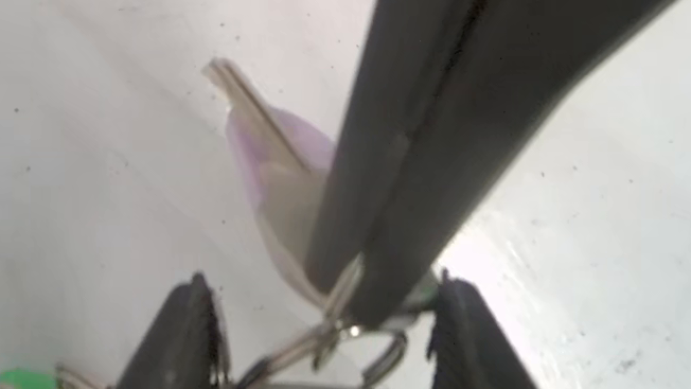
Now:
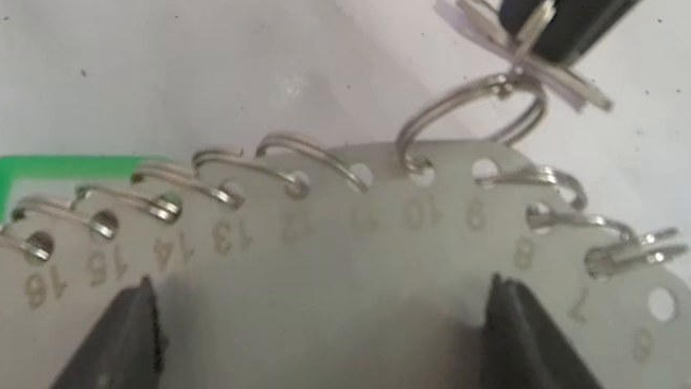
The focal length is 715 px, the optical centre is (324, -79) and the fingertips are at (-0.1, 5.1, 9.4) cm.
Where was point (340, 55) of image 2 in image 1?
[214, 187]
